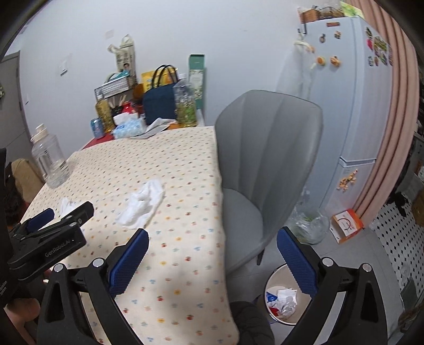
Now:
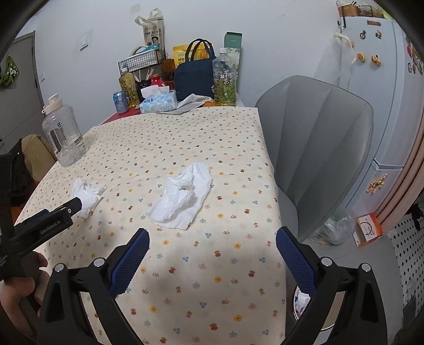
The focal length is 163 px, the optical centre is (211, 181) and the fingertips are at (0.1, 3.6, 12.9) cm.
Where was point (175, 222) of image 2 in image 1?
[135, 225]
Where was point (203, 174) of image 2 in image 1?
[157, 188]
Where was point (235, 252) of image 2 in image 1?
[177, 244]
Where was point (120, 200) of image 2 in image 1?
[98, 212]
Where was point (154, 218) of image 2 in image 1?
[121, 223]
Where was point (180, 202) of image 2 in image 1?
[137, 209]
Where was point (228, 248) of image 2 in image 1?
[171, 241]
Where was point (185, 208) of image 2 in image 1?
[142, 214]
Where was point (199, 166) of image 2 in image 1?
[154, 182]
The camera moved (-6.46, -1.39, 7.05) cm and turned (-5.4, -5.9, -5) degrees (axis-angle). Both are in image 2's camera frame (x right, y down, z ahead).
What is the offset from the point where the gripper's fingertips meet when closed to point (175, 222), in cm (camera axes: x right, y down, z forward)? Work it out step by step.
Match in image 1: (135, 225)
Lens distortion: too large to triangulate
Estimated depth ≈ 20.6 cm
Right of the camera ≈ -4.8 cm
Down from the camera ≈ 5.4 cm
Offset = (right, down, depth) - fingertips = (-4.8, 5.4, 20.6) - (0.1, 3.6, 12.9) = (-4.9, 1.8, 7.7) cm
Would the fingertips close on that exact spot? no
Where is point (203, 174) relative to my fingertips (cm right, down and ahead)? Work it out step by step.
Match in image 1: (157, 188)
Lens distortion: too large to triangulate
Estimated depth ≈ 26.0 cm
Right of the camera = (x - centre x) · depth / focal length = (203 - 211) · 26.0 / 163 = -1.3 cm
Down from the camera = (y - centre y) · depth / focal length = (174 - 181) · 26.0 / 163 = -1.1 cm
Offset = (right, down, depth) - fingertips = (-1.3, -1.1, 26.0) - (0.1, 3.6, 12.9) = (-1.4, -4.7, 13.1) cm
Would the fingertips close on that exact spot? no
